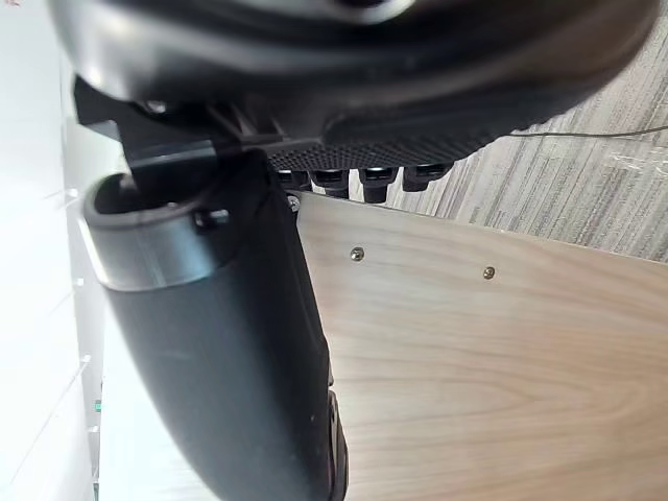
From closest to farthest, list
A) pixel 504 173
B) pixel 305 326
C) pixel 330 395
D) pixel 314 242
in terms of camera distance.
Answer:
pixel 305 326 < pixel 330 395 < pixel 314 242 < pixel 504 173

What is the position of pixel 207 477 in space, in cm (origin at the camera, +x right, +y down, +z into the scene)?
(-2.9, 4.8, 6.7)

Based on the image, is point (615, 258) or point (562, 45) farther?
point (615, 258)

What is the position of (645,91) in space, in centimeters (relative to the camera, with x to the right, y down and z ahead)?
(73.8, -39.7, 74.2)

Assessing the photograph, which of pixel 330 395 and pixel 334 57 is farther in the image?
pixel 330 395

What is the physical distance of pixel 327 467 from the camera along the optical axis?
0.240ft

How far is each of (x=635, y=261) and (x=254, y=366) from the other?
22.9 cm

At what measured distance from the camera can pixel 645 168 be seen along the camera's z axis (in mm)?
774

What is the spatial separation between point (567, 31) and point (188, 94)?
5.4 centimetres

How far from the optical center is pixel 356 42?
41 millimetres

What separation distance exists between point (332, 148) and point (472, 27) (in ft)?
0.100

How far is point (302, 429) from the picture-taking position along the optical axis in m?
0.065

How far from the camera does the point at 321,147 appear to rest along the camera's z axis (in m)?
0.062

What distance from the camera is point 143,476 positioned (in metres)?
0.132

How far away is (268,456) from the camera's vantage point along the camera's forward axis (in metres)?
0.062

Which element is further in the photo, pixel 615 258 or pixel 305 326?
pixel 615 258

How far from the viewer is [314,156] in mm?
66

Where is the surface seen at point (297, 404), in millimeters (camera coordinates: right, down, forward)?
(-9, 30, 63)

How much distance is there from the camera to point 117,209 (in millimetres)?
49

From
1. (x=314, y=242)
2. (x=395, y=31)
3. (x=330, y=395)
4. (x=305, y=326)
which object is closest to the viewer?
(x=395, y=31)

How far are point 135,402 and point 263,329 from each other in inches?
4.01

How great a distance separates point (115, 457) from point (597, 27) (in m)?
0.188
